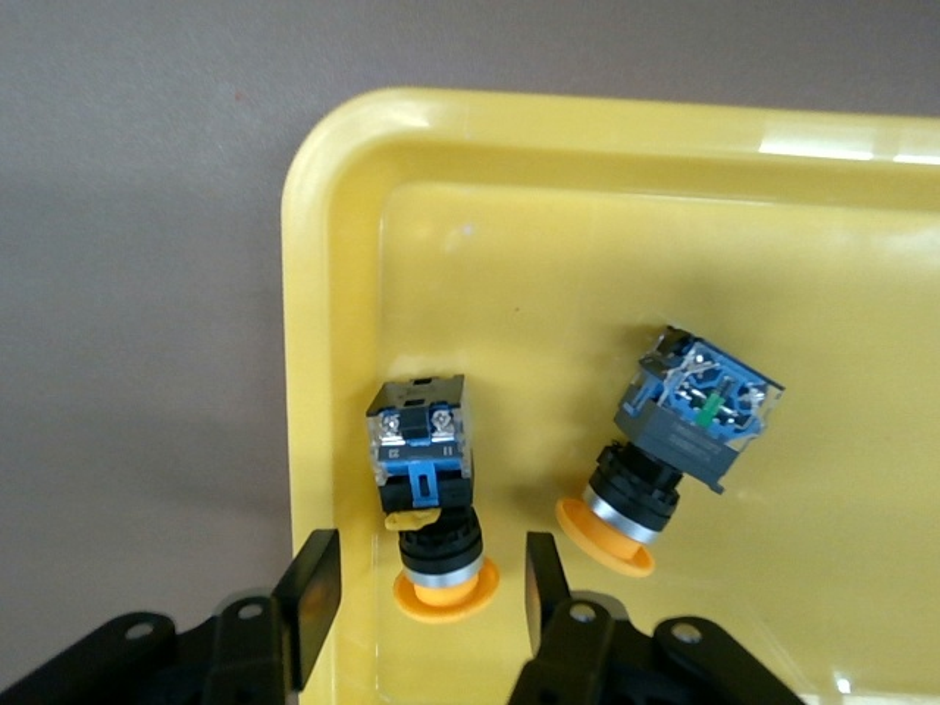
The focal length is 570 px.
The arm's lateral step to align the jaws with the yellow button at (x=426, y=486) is 0.004 meters to the left.
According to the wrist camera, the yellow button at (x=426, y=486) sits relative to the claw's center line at 0.015 meters up.
